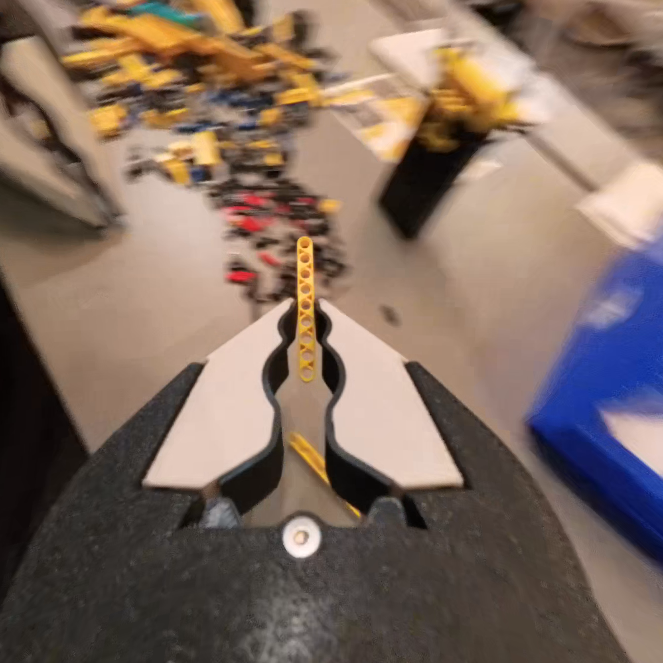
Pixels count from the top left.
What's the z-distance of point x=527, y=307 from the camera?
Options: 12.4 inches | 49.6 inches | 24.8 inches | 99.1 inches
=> 12.4 inches
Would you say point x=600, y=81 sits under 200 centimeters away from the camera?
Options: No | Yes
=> No
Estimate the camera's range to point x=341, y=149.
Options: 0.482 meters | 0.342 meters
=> 0.342 meters
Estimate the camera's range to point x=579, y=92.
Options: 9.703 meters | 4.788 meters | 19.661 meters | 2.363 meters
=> 2.363 meters
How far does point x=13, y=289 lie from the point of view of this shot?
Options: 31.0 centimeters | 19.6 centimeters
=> 19.6 centimeters
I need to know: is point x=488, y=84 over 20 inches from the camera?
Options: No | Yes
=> No
